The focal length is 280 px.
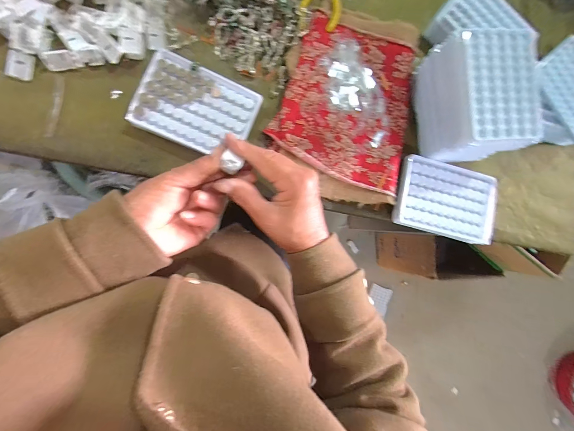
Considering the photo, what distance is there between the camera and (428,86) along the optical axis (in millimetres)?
352

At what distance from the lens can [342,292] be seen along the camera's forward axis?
0.271 metres

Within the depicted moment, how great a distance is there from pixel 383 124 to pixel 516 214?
0.806 ft

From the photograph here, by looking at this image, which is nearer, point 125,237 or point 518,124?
point 125,237

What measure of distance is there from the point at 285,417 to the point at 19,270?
0.218 metres

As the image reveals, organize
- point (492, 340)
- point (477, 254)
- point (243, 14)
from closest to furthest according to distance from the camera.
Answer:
point (243, 14), point (477, 254), point (492, 340)

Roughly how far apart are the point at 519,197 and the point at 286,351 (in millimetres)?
406

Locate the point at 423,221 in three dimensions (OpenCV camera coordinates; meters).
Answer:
(0.179, 0.008, 0.361)

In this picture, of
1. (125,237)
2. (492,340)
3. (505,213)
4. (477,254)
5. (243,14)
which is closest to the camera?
(125,237)

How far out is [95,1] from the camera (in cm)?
31.3

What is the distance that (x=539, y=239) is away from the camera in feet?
1.336

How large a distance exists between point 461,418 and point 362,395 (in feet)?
4.581

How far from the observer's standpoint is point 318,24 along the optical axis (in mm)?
351

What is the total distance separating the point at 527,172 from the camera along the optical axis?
1.317 ft

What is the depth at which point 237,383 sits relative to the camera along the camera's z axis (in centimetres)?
17.9

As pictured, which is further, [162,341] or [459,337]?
[459,337]

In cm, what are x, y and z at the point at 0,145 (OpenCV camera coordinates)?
(-31.5, -7.7, 30.3)

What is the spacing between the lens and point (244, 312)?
0.785 feet

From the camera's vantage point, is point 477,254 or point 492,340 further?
point 492,340

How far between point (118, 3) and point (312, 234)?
339 millimetres

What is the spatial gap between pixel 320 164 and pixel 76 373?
29.2 centimetres

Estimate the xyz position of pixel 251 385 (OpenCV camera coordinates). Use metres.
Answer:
(-0.023, 0.109, 0.177)

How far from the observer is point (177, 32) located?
33.7cm
